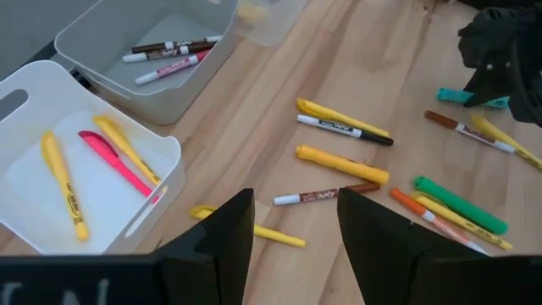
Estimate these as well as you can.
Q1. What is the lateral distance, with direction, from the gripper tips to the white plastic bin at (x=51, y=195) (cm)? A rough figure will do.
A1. left 26

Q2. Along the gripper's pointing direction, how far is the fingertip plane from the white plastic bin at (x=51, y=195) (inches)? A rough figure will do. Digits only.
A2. 7

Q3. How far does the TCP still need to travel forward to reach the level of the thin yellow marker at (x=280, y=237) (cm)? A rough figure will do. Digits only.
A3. 16

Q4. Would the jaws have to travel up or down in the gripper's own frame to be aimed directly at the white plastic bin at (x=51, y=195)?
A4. down

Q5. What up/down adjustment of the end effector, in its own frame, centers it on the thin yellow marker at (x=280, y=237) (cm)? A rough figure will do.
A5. down 14

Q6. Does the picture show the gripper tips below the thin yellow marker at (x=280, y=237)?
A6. no

